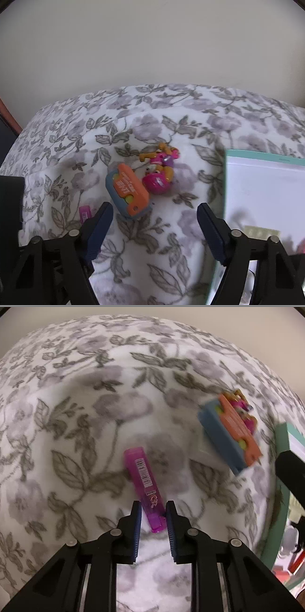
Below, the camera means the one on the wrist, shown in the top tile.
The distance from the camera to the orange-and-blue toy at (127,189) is 164 mm.
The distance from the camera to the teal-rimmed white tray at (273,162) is 171 mm.
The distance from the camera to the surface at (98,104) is 398 mm.
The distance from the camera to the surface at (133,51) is 349 mm.
